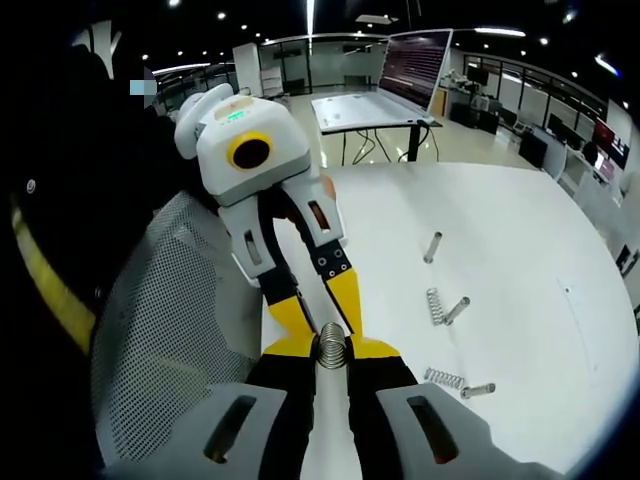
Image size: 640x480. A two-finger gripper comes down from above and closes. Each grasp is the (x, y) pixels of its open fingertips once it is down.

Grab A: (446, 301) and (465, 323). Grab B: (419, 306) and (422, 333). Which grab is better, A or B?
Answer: A

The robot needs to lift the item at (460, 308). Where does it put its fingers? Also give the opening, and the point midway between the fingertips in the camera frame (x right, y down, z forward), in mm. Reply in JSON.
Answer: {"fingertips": [[445, 295], [465, 329]], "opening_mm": 53, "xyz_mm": [158, 84, 219]}

